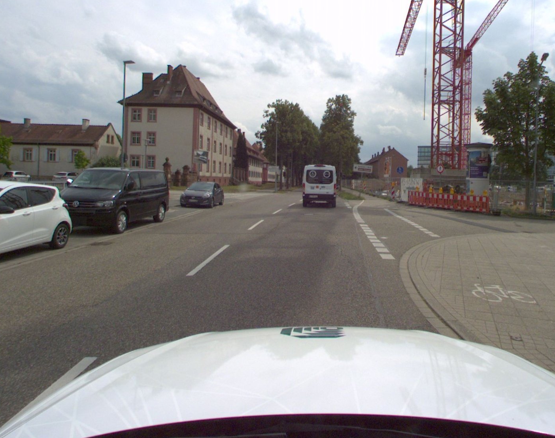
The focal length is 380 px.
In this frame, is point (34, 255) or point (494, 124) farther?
point (494, 124)

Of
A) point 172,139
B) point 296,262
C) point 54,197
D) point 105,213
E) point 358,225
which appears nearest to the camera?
point 296,262

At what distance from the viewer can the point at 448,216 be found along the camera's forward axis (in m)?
18.1

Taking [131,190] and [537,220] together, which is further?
[537,220]

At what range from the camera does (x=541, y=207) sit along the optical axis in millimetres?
24569

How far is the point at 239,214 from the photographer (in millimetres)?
17812

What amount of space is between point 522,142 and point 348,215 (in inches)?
519

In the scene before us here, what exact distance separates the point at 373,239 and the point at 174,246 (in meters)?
4.93

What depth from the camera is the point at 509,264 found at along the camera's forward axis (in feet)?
23.2

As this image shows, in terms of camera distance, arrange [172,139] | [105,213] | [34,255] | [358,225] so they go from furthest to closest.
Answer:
[172,139]
[358,225]
[105,213]
[34,255]

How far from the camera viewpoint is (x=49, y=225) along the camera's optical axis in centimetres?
888

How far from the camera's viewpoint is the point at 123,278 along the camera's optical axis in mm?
6312

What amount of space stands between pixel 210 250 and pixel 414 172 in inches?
1115

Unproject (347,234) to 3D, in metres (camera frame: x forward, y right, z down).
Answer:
(10.78, 1.99, 0.42)

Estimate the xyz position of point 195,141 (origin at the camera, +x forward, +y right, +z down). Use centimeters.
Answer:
(5429, -1135, -1092)

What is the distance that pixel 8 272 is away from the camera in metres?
6.88

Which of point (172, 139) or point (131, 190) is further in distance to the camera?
point (172, 139)

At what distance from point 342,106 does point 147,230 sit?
58015 mm

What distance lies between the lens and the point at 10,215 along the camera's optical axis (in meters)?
7.72

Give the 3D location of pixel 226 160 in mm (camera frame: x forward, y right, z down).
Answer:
(71989, -9295, -10860)

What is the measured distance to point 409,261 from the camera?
717 centimetres

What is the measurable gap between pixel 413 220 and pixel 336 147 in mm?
44972

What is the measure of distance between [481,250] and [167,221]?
11.1 meters
